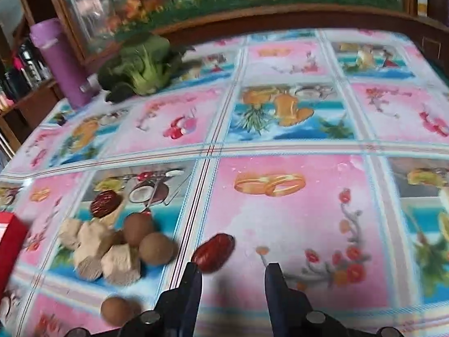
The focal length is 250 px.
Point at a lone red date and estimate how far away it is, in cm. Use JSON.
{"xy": [214, 253], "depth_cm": 15.4}
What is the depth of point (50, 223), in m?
0.22
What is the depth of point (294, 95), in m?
0.27
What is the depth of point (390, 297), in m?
0.12
